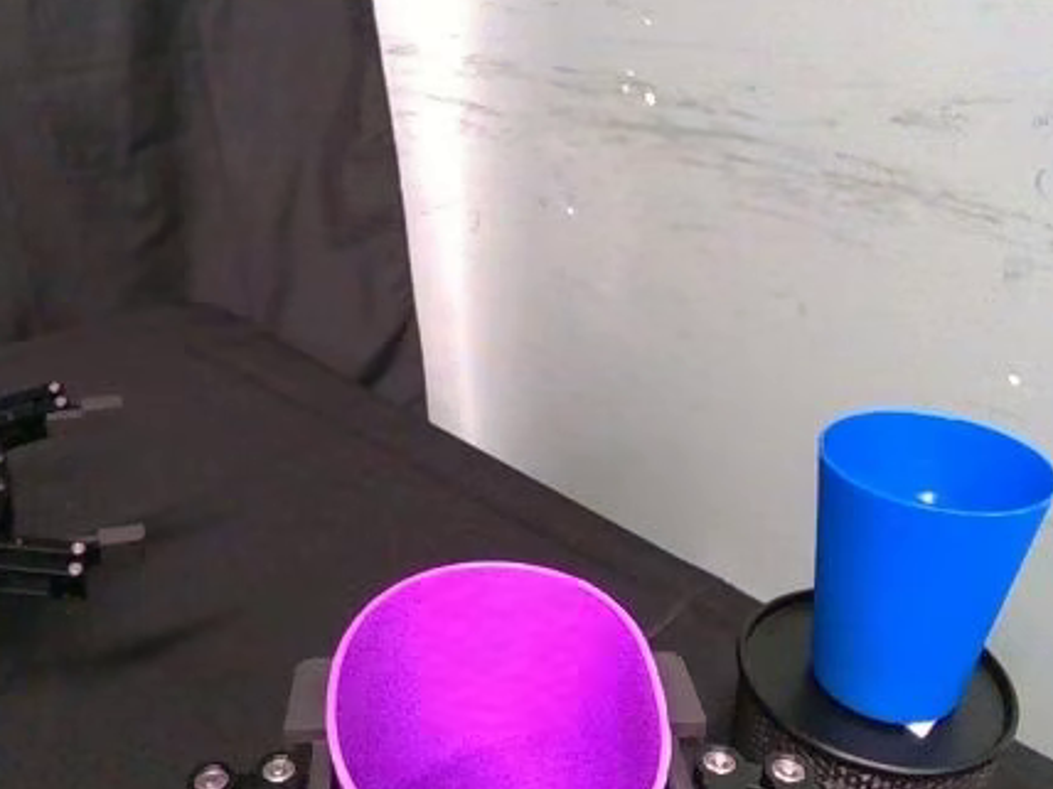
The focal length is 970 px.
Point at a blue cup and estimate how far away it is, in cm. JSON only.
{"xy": [916, 640], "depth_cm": 27.7}
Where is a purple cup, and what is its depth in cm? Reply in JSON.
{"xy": [500, 738], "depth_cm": 17.8}
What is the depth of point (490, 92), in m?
0.948
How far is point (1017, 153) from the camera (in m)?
0.586
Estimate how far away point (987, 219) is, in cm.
61.1
